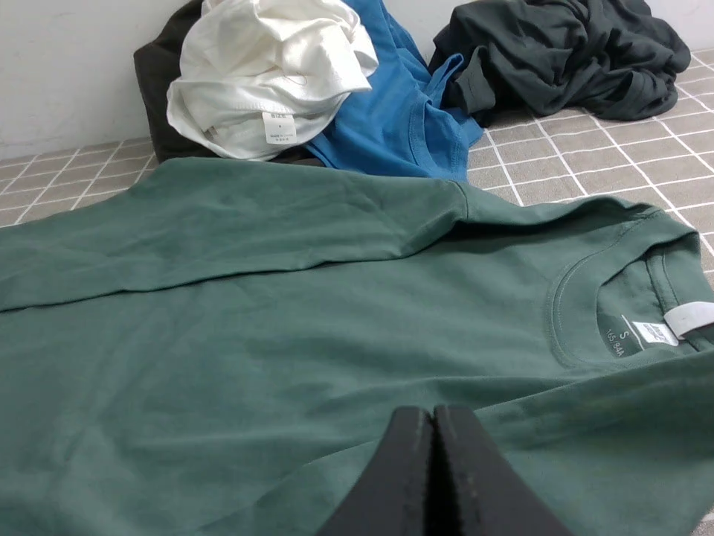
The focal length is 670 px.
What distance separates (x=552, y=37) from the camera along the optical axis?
601 mm

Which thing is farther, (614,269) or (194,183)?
(194,183)

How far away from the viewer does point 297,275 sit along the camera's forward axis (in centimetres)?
46.7

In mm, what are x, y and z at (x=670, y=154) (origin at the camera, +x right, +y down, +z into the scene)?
(250, -91, 525)

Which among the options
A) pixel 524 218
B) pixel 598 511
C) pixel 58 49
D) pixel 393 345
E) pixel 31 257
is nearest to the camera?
pixel 598 511

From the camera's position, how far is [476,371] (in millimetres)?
349

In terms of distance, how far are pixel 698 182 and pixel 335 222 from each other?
0.884 ft

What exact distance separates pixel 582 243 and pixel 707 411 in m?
0.175

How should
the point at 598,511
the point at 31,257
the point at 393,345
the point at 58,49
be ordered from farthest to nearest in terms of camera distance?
the point at 58,49, the point at 31,257, the point at 393,345, the point at 598,511

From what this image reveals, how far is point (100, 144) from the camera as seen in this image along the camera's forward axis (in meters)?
0.799

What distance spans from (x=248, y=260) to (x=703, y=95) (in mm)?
447

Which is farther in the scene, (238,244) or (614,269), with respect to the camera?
(238,244)

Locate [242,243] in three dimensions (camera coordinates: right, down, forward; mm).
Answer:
(-83, -18, 503)

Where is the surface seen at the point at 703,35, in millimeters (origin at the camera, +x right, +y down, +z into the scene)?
(373, -251, 709)

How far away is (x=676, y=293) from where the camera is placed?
0.373m

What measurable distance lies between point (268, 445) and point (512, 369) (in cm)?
12.9

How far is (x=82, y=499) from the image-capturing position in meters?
0.331

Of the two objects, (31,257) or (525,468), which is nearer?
(525,468)

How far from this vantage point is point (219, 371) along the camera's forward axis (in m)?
0.396

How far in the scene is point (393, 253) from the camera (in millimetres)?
467

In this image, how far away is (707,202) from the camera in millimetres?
456

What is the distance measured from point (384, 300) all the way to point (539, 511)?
0.345m

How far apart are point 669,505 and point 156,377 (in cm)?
28.1
